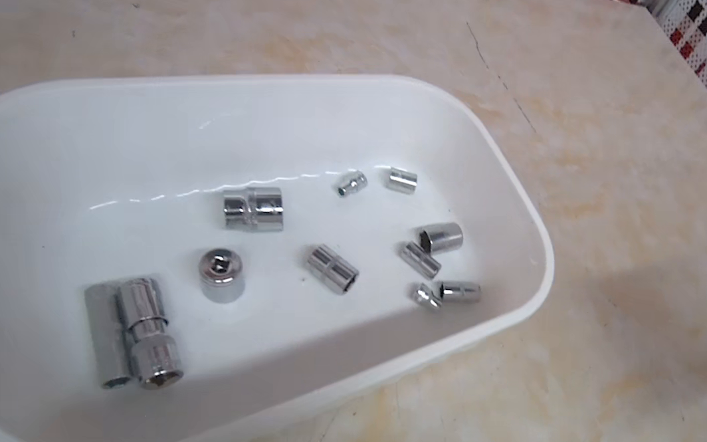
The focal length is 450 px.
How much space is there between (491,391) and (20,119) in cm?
24.9

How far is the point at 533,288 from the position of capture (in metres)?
0.226

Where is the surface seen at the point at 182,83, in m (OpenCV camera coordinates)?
(-0.075, -0.059, 0.250)

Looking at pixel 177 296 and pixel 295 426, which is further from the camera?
pixel 177 296

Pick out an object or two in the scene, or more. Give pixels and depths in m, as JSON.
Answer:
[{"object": "storage box", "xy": [240, 82], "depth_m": 0.259}, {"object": "sockets", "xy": [253, 208], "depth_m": 0.270}]

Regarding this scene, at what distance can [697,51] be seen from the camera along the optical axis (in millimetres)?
629

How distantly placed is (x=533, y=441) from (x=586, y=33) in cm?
49.9

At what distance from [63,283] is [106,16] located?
7.76 inches

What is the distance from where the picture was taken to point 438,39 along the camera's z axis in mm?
452

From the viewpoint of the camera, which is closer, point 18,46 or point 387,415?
point 387,415

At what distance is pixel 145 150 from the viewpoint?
0.265m

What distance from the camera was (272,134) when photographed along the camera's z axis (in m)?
0.283

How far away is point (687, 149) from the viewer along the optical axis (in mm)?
451

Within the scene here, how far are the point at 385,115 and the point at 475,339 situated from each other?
0.518 ft

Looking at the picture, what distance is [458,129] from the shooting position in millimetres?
293

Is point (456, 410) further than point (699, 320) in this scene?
No

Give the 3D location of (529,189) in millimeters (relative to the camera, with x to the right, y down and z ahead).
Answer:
(148, -25, 357)

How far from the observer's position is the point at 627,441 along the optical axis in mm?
242
